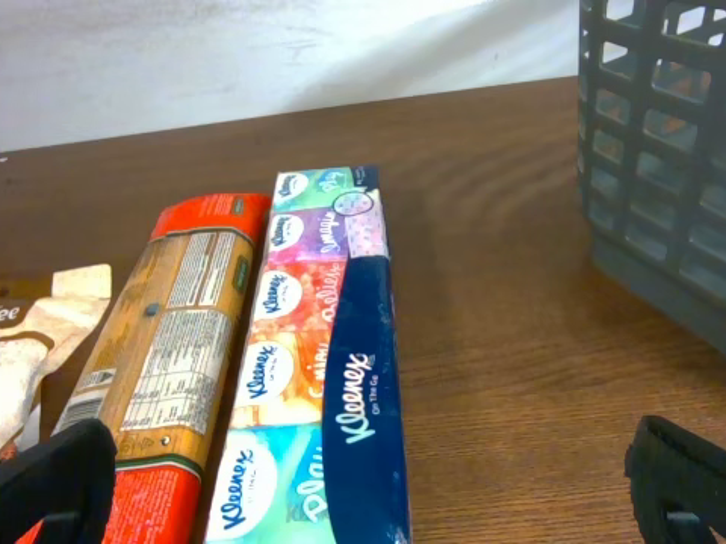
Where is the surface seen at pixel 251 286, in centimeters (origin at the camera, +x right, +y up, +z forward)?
(-7.9, -1.0, 35.6)

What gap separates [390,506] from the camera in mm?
177

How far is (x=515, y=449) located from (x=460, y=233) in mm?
178

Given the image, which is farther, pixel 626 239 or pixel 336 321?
pixel 626 239

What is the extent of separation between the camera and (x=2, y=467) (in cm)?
7.3

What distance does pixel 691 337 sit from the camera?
0.269 meters

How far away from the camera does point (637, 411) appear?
0.243m

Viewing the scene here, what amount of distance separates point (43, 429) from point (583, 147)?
349mm

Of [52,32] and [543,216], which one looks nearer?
[543,216]

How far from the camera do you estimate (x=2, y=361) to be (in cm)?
31.3

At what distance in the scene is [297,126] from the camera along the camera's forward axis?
0.562 meters

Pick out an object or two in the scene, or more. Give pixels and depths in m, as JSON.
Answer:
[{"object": "packet", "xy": [171, 348], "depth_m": 0.287}, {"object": "tissue pack", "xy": [321, 363], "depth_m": 0.229}]

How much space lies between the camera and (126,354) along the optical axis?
0.292 m

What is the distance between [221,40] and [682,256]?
50.3cm

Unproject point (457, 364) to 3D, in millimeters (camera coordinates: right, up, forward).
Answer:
(55, -54, 282)

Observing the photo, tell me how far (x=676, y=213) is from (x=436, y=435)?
6.53 inches

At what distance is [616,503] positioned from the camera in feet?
0.699

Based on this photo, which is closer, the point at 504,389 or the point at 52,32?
the point at 504,389
